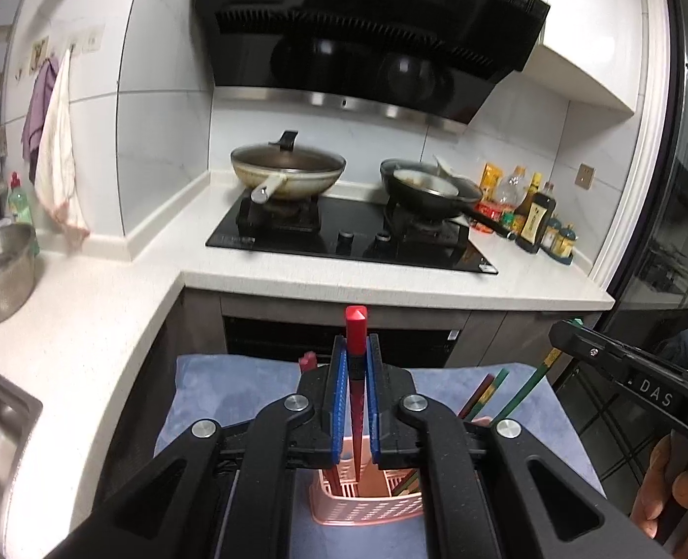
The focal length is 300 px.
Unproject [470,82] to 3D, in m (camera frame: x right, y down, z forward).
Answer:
(0.390, -0.612, 0.736)

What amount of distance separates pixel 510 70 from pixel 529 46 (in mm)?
113

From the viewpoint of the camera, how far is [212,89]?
2.703ft

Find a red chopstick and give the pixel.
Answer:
(355, 335)

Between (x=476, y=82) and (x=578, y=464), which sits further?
(x=476, y=82)

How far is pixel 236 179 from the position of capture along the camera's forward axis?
103.3cm

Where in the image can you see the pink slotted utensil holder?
[370,509]

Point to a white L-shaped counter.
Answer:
[109, 300]

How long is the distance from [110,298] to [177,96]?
1.773 ft

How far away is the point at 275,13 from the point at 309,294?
0.715 m

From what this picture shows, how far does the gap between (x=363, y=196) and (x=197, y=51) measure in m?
0.767

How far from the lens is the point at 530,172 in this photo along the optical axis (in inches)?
42.62

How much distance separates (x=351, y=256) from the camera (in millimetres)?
706

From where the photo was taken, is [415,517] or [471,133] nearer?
[415,517]

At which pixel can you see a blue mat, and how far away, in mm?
(217, 389), 414 mm

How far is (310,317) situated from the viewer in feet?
2.170

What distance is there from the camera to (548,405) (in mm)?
455

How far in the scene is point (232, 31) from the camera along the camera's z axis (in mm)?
596

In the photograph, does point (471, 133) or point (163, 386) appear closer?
point (163, 386)

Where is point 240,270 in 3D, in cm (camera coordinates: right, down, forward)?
(-21.3, -1.8, 59.6)

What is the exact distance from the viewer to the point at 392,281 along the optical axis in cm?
65.2
